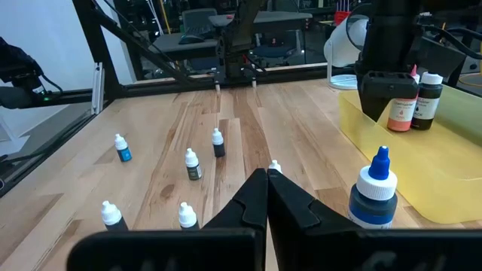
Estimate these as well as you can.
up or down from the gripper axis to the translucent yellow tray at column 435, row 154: down
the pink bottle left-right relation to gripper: right
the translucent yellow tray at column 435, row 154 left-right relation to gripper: right
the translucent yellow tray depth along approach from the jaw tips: 23.1 centimeters
